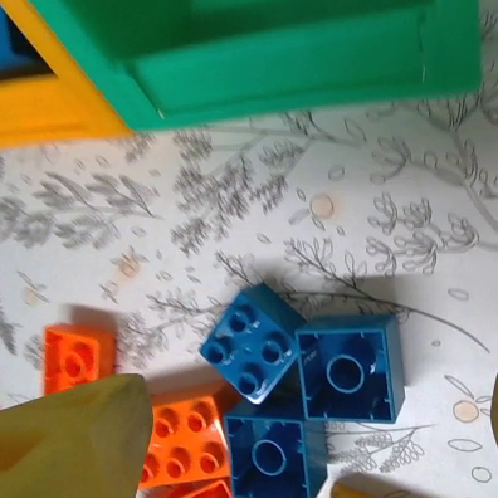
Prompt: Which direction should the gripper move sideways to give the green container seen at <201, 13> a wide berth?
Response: Right.

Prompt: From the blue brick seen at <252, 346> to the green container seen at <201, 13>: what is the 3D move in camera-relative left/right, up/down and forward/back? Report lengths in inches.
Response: Left: 0.9 inches, then up: 5.1 inches, then forward: 0.7 inches.

